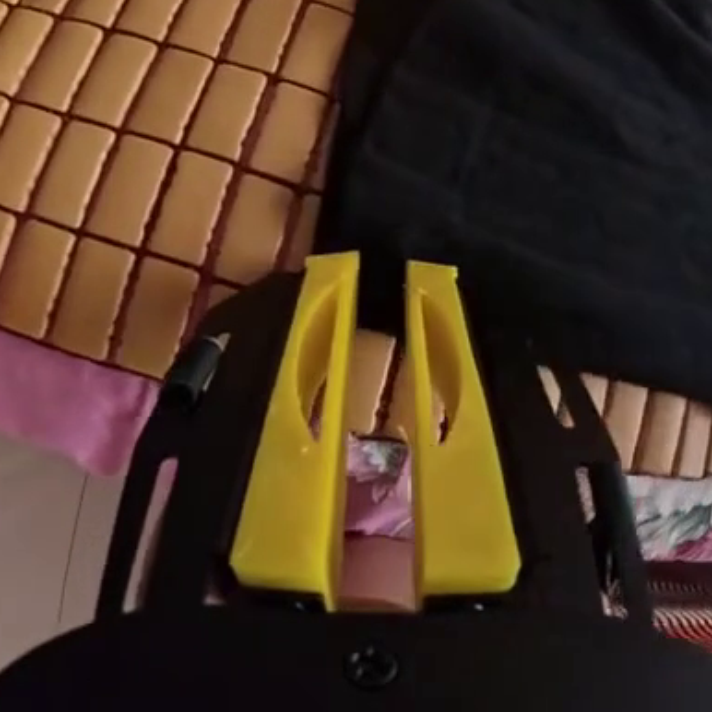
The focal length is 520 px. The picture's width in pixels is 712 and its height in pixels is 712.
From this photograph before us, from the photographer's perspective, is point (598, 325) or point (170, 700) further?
point (598, 325)

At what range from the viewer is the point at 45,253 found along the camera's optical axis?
0.18 metres

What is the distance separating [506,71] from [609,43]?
0.08 metres

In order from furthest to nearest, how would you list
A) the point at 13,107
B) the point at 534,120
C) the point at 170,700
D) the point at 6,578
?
the point at 6,578 → the point at 534,120 → the point at 13,107 → the point at 170,700

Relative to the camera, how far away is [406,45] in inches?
7.76

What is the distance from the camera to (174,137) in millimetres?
185

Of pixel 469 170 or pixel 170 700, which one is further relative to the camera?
pixel 469 170

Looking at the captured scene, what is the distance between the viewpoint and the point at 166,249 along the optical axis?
0.18 metres

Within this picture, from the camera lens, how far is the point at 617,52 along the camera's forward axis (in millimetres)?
222

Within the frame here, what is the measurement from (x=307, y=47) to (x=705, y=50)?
0.771ft

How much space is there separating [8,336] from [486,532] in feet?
0.61

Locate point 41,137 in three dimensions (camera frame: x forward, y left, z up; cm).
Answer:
(17.4, 12.8, 8.1)

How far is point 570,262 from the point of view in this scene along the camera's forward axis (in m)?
0.22

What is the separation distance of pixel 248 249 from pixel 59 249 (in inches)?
2.88

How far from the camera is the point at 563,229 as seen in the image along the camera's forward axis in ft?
0.72

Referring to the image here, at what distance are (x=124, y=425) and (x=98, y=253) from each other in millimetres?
68

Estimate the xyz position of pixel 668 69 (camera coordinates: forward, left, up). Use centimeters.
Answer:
(22.7, -17.7, 15.5)

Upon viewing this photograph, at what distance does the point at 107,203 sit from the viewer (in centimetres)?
18.0

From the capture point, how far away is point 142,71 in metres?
0.18

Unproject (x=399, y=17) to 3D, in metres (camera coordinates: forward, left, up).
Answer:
(0.199, -0.018, 0.150)

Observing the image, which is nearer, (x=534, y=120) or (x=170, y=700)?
(x=170, y=700)

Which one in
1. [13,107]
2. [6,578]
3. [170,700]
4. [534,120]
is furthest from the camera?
[6,578]

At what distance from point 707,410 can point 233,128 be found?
0.893 feet
